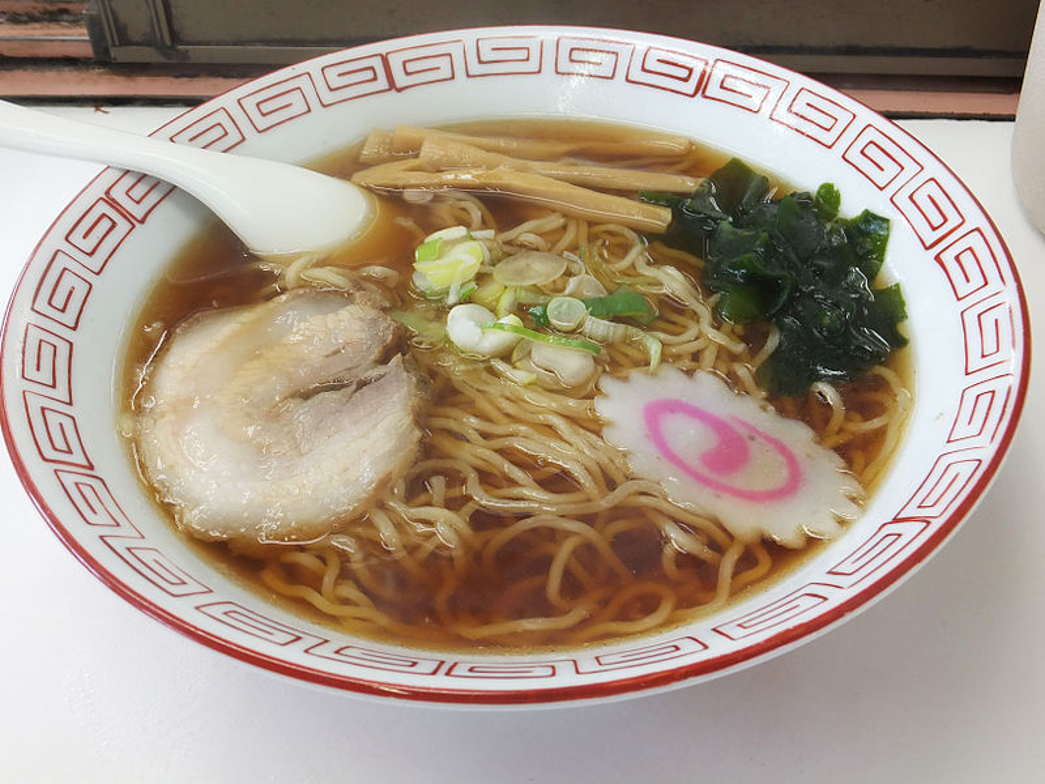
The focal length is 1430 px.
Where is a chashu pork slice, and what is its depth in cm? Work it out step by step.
Pixel: (277, 417)
Endpoints: (144, 469), (405, 367)
Span in pixels = √((405 − 144)² + (469 − 367)²) = 280 px
Real span ≈ 5.8 cm
Distance from the camera = focal length × real span ÷ span in pixels = 1430 × 5.8 ÷ 280 = 29.6 cm
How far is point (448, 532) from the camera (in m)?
0.286
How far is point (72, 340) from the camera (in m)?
0.293
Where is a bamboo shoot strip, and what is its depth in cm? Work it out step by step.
Pixel: (519, 190)
Endpoints: (357, 171), (670, 216)
Span in pixels = √((670 − 357)² + (216 − 171)²) = 316 px
Real span ≈ 7.8 cm
Distance from the camera = focal length × real span ÷ span in pixels = 1430 × 7.8 ÷ 316 = 35.3 cm
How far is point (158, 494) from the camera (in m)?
0.281
